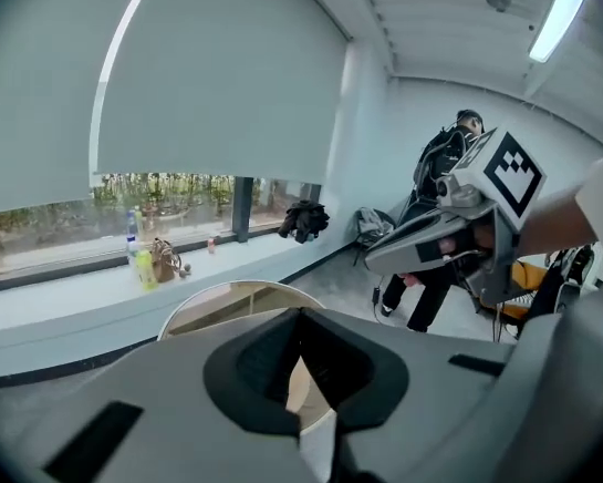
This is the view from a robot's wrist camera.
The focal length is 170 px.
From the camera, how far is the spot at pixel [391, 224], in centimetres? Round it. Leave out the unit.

224

